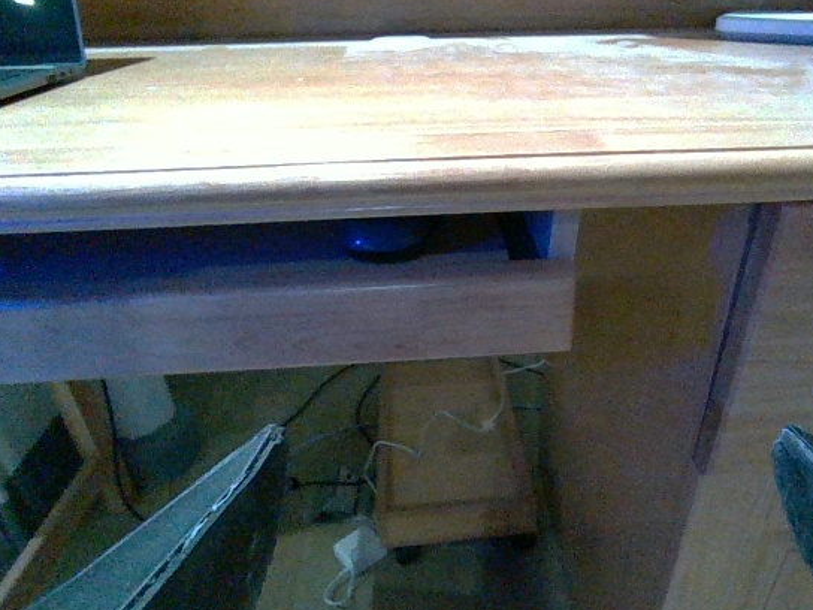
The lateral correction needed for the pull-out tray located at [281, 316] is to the left.
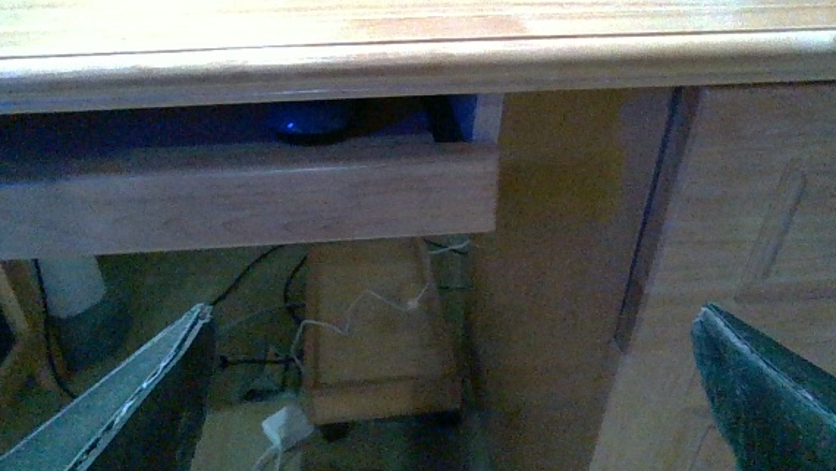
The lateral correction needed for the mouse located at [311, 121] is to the left.
